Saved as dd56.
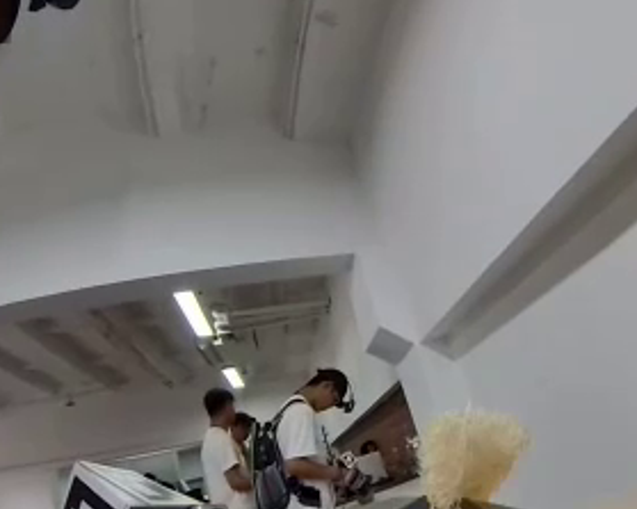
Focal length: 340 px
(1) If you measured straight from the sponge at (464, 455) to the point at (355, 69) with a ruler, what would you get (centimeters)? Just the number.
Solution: 232.1
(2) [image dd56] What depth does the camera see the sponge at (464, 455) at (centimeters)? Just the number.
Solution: 8.1
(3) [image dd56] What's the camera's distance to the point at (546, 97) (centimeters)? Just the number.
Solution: 74.0
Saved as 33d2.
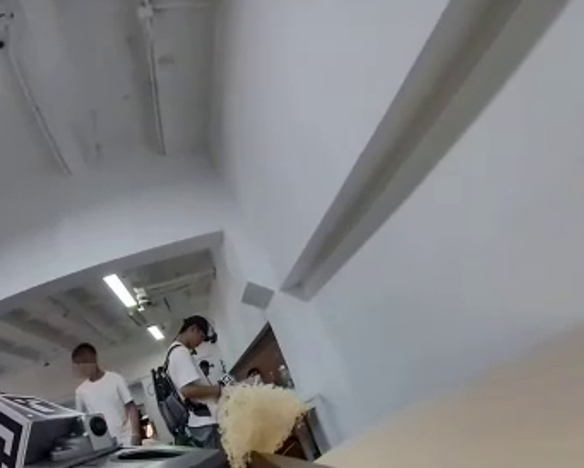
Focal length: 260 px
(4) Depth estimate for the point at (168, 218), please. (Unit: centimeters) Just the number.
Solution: 188.6
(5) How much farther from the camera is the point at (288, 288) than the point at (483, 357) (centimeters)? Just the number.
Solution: 104.0
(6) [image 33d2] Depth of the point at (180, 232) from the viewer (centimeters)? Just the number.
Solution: 184.0
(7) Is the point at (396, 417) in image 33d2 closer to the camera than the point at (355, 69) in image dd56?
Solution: yep
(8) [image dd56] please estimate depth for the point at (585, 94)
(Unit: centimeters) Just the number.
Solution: 61.6
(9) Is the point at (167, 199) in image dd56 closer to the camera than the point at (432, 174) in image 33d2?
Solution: nope
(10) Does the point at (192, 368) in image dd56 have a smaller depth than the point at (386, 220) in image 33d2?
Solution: nope
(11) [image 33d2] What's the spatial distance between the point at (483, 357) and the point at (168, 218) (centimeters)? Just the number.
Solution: 201.3
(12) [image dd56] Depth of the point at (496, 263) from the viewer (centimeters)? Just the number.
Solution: 101.5
